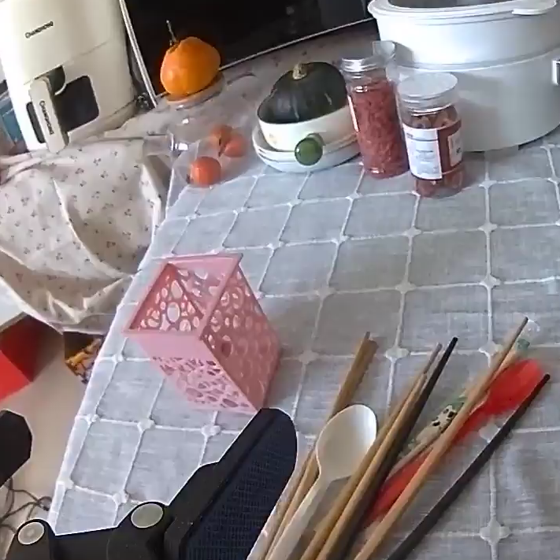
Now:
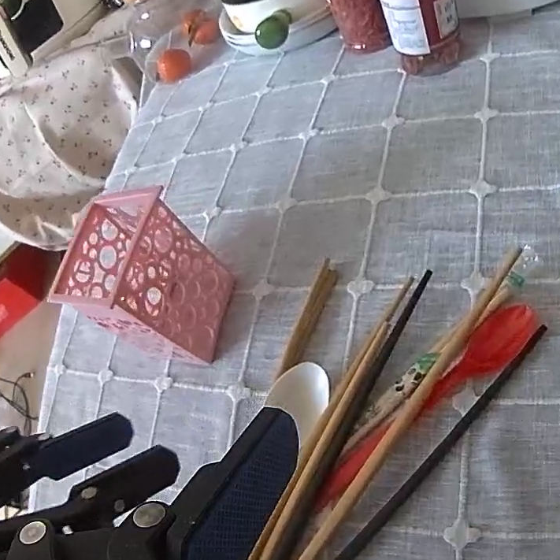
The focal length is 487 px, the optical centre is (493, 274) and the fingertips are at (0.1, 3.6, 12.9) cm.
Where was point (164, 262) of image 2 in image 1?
[236, 317]
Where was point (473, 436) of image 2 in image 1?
[498, 457]
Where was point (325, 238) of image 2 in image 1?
[362, 318]
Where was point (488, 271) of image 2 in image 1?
[500, 340]
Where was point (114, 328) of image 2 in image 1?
[177, 372]
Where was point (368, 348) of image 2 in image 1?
[408, 396]
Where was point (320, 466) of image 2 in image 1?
[369, 489]
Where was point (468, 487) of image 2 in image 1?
[497, 496]
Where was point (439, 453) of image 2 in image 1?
[471, 471]
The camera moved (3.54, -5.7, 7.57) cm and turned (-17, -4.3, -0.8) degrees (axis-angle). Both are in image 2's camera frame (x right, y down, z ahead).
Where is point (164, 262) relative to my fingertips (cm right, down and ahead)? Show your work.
Match in image 1: (236, 317)
Lens distortion: too large to triangulate
Estimated depth: about 23.4 cm
Right of the camera: about -19.0 cm
Down from the camera: about -0.7 cm
From the fingertips = (right, down, depth) - fingertips = (-19.0, -0.7, 23.4) - (0.1, 3.6, 12.9) = (-19.1, -4.3, 10.5) cm
Is that point where the fingertips would close? no
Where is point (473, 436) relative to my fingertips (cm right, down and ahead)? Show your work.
Match in image 1: (498, 457)
Lens distortion: small
With the camera's turn undone = (498, 457) rotated by (17, 4.3, 0.8) degrees = (532, 305)
Parallax in y = 305 - 436 = -131 px
Pixels from centre = 305 - 274 = 31 px
Depth = (focal length * move down - pixels from centre * move ahead) / parallax = (487 * (-5.7) - 31 * 7.57) / (-131) = (-2775.9 - 234.67) / (-131) = -3010.57 / (-131) = 23.0 cm
Right of the camera: about -1.0 cm
Down from the camera: about 8.0 cm
From the fingertips = (right, down, depth) - fingertips = (-1.0, 8.0, 23.0) - (0.1, 3.6, 12.9) = (-1.1, 4.4, 10.1) cm
Is that point where the fingertips would close? no
